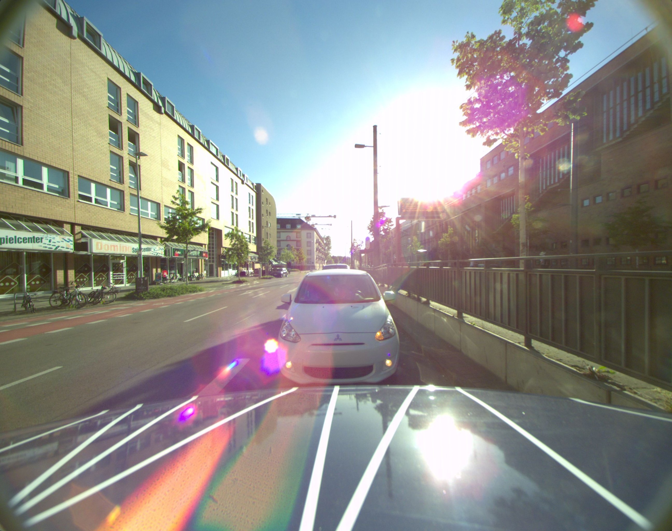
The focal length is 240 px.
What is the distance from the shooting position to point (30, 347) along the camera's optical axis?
222 inches

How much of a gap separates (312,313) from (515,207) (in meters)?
45.9

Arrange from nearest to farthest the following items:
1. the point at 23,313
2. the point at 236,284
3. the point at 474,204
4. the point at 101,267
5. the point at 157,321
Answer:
the point at 157,321 < the point at 23,313 < the point at 101,267 < the point at 236,284 < the point at 474,204

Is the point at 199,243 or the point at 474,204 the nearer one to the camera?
the point at 199,243

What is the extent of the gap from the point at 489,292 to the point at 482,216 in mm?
49097

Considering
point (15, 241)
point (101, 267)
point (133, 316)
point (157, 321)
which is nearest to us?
point (157, 321)

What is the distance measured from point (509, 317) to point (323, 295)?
3151 millimetres

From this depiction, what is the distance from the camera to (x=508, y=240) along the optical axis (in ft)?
139

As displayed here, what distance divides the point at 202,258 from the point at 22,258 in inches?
616

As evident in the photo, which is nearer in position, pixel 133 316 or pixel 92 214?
pixel 133 316

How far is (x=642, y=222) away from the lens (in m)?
18.4

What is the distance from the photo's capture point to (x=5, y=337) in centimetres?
666

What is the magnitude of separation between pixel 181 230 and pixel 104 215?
5.62 metres

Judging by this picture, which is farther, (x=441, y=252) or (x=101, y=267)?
(x=441, y=252)

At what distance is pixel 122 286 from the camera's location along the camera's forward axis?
19.9 m

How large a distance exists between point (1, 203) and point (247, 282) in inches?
682

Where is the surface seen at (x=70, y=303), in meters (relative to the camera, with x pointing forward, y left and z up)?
(11.09, 12.52, -1.65)

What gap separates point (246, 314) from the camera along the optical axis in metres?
8.82

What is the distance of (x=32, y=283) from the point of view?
1414 centimetres

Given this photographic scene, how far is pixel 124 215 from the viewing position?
63.2ft

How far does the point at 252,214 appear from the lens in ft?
156

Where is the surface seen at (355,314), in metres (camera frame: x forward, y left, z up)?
(3.43, -0.26, -0.67)

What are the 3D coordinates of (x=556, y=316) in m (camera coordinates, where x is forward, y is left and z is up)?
(2.15, -2.00, -0.44)
